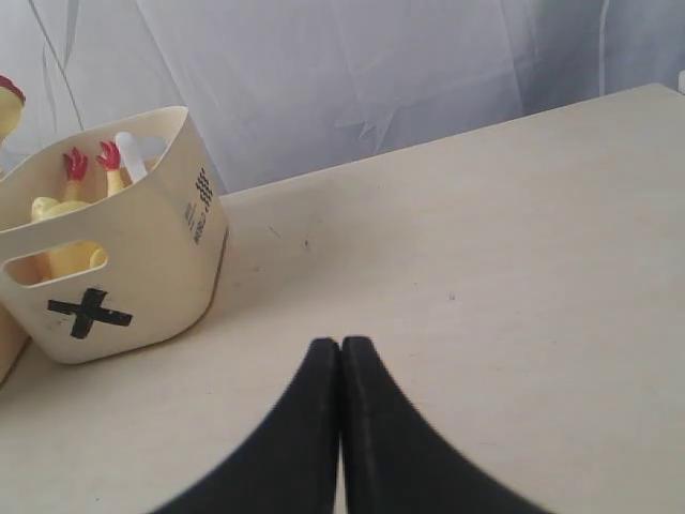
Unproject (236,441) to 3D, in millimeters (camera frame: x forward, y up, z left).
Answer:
(354, -138, 70)

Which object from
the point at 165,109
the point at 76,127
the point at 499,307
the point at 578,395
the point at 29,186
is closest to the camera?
the point at 578,395

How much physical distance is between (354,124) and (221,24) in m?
0.234

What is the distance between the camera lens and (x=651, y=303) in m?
0.360

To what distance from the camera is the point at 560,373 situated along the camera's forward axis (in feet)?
1.089

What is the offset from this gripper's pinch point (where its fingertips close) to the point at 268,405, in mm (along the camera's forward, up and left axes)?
(254, -89, 51)

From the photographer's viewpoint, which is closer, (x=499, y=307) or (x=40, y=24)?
(x=499, y=307)

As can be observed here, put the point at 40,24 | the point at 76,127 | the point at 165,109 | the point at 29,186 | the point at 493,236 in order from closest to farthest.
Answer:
the point at 493,236 < the point at 29,186 < the point at 165,109 < the point at 40,24 < the point at 76,127

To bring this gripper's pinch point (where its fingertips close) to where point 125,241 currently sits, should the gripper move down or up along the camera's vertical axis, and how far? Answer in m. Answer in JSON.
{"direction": "up", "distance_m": 0.027}

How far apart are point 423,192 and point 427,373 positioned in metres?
0.261

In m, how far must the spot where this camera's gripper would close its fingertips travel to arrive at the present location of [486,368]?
0.256

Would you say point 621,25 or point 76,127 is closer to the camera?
point 621,25

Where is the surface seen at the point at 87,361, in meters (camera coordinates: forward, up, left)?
(0.470, -0.112, 0.224)

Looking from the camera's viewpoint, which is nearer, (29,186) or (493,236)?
(493,236)

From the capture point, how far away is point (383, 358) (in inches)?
15.05

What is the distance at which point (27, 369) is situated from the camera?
48.9cm

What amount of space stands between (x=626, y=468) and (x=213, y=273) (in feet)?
1.232

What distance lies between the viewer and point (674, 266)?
15.13 inches

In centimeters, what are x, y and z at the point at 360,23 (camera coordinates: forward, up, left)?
(72.0, 28.8, -2.6)

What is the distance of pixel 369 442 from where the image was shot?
0.246 feet

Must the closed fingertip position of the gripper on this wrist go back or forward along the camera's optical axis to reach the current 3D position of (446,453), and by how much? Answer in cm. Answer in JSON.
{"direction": "back", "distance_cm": 4.8}

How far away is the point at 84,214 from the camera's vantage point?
38.3 centimetres

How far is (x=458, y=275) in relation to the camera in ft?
1.442

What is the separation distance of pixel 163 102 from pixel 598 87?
63.9cm

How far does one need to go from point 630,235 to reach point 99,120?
0.731 meters

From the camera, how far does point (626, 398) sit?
0.306m

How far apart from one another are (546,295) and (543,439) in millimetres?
124
